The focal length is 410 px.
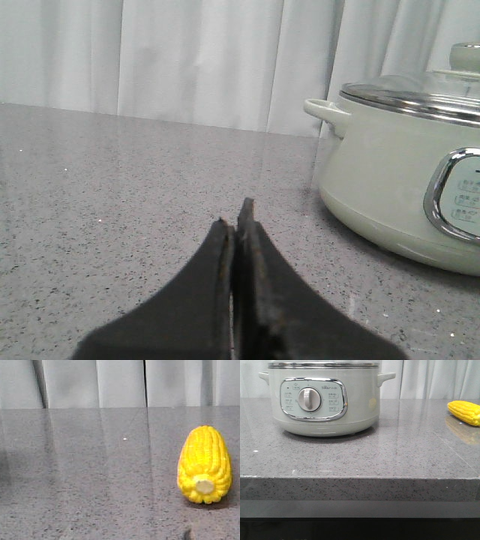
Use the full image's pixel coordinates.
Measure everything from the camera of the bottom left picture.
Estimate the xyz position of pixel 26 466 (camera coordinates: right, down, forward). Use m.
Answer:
(-0.112, 0.021, 0.518)

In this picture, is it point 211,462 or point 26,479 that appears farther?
point 26,479

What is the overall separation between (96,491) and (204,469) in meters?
0.122

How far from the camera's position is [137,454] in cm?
52.7

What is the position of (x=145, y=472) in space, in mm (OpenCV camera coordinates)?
(28, 26, 469)

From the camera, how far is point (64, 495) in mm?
427

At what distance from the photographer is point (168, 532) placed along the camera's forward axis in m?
0.337

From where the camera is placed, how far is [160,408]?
2.500 feet

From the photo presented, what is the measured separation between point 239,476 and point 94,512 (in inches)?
6.46

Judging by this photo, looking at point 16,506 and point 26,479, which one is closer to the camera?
point 16,506

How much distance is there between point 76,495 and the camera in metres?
0.424

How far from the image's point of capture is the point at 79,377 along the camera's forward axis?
0.792m

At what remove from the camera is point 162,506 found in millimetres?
384

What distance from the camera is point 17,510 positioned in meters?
0.402

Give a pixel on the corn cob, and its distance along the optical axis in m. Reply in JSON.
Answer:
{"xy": [204, 463], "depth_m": 0.367}

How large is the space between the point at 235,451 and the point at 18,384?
0.461 meters

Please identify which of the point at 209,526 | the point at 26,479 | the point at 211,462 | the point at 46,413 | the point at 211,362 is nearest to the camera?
the point at 209,526

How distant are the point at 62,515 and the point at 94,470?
111 millimetres
